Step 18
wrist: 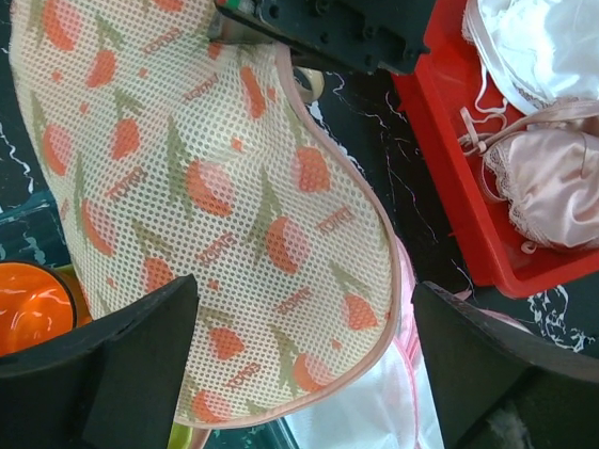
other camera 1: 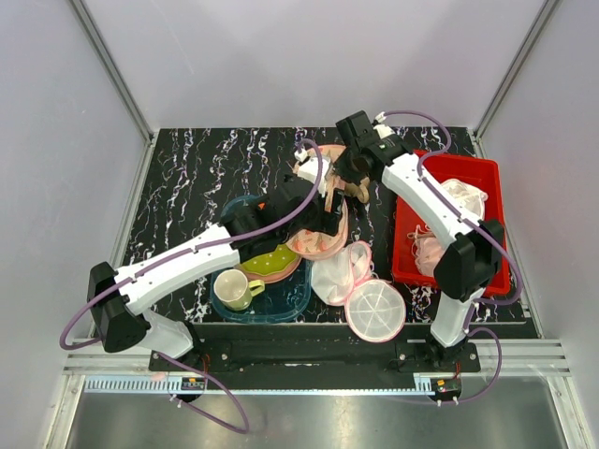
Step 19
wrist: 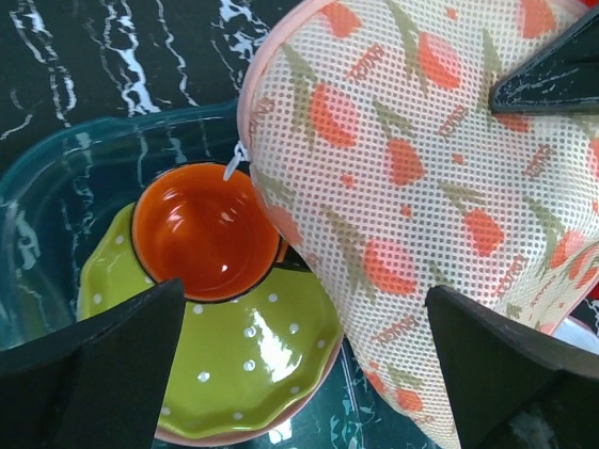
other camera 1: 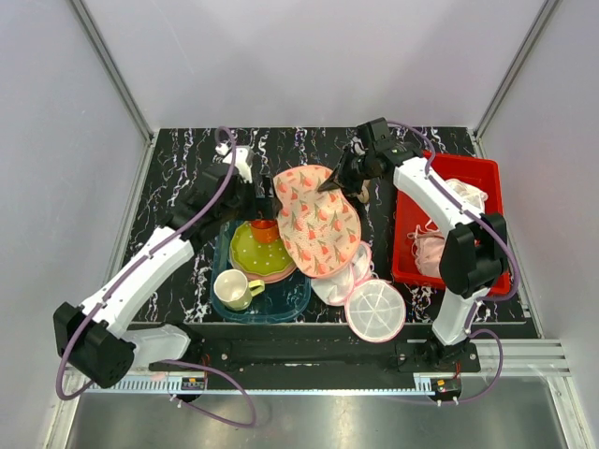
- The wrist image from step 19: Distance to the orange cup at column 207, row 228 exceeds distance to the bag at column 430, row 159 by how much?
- 0.132 m
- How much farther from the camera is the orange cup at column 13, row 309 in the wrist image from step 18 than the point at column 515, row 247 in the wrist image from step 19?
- 0.145 m
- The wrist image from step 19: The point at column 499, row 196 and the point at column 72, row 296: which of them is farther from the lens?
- the point at column 72, row 296
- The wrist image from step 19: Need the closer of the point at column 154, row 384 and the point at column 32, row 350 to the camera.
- the point at column 32, row 350
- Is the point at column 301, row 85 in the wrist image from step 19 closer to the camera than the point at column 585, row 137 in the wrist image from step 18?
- yes
